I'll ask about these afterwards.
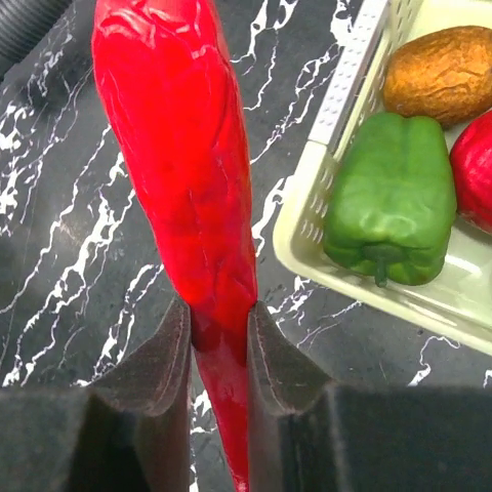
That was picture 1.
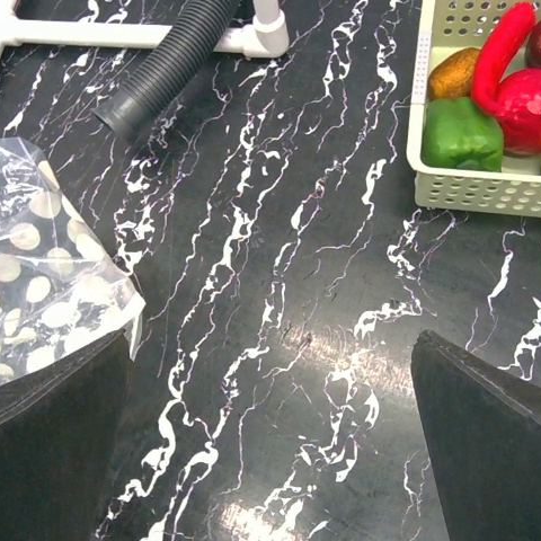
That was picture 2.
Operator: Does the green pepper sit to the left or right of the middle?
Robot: right
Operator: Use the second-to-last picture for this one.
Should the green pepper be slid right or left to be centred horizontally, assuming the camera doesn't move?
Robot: left
